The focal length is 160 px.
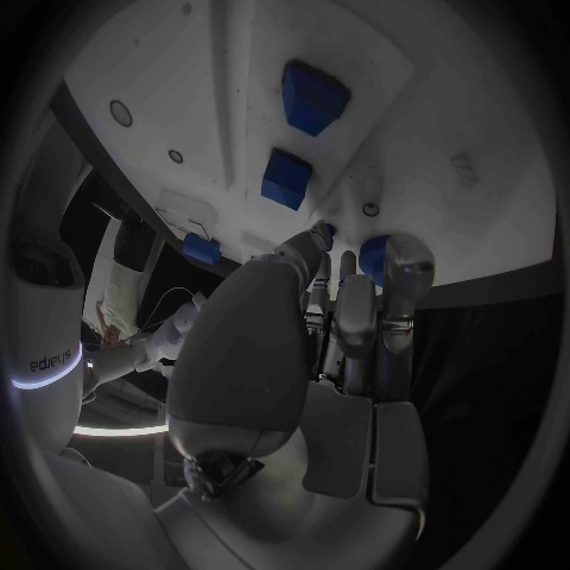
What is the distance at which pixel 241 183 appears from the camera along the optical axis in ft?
0.37

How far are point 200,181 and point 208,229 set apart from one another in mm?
69

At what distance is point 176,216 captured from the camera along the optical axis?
0.15m

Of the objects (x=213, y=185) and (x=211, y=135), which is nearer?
(x=211, y=135)

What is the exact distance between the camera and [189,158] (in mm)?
86

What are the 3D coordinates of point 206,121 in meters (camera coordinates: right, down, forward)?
(-0.042, -0.068, 0.061)

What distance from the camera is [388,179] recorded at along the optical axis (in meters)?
0.07

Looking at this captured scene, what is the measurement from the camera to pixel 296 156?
0.233ft

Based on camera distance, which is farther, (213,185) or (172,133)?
(213,185)

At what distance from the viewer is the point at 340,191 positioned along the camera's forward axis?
9.4 cm

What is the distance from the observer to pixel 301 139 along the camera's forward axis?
0.06 metres

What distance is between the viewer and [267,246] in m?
0.19

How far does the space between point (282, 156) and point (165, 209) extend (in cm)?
15.2

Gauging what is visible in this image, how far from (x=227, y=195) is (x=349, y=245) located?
11.9cm

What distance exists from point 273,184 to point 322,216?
64 millimetres

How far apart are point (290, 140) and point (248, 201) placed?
60mm

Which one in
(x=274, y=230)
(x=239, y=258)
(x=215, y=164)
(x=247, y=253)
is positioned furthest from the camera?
(x=239, y=258)

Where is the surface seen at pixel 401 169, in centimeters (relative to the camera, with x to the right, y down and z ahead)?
(5.9, -4.8, 6.2)

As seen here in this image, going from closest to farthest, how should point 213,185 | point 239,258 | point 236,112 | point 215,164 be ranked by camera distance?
point 236,112 → point 215,164 → point 213,185 → point 239,258

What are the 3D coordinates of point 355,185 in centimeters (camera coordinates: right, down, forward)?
(4.1, -4.8, 8.5)

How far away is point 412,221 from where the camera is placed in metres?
0.09

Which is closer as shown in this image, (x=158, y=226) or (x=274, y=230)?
(x=274, y=230)
